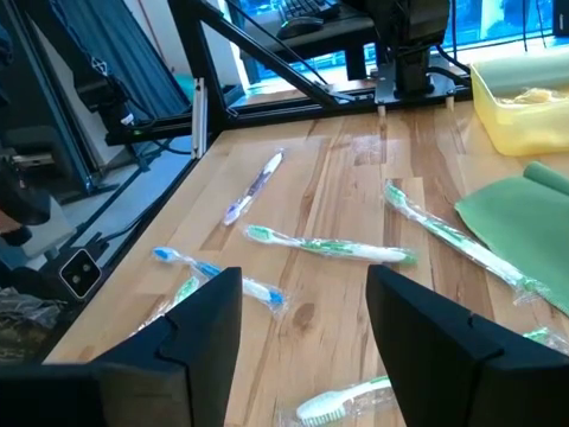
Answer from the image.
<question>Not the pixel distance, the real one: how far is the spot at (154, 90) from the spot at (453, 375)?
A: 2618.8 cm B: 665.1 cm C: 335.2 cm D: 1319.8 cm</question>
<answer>C</answer>
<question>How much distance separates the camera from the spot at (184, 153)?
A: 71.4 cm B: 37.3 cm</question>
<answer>A</answer>
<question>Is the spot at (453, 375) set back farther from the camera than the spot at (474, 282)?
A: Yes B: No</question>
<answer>B</answer>
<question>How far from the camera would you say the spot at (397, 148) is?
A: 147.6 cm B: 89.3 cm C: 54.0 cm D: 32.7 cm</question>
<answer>C</answer>
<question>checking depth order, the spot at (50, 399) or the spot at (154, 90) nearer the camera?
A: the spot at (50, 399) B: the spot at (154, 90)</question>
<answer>A</answer>
